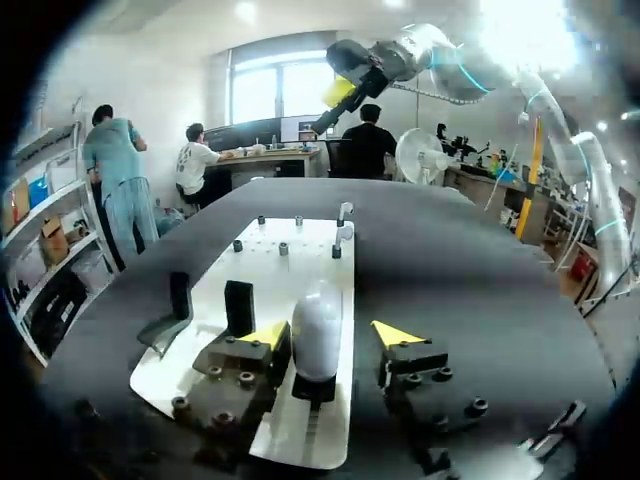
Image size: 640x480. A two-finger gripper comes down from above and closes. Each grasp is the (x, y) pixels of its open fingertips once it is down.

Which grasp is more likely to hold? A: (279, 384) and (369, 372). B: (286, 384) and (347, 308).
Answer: B

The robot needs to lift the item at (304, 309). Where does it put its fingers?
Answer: [[274, 344], [362, 354]]

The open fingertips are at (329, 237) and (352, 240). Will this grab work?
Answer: Yes

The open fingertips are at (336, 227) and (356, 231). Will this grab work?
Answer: No

